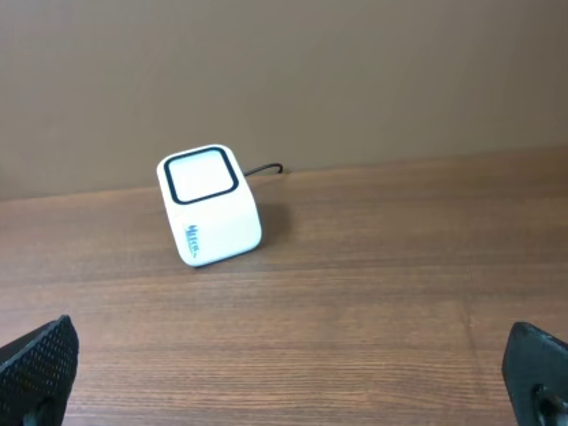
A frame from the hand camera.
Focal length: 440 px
Relative to the gripper, how far over to the left or right is the white scanner at x=210, y=209?
Left 0.083 m.
how far forward along the gripper's pointing direction is the white scanner at x=210, y=209 relative to the finger tips
About 0.326 m.
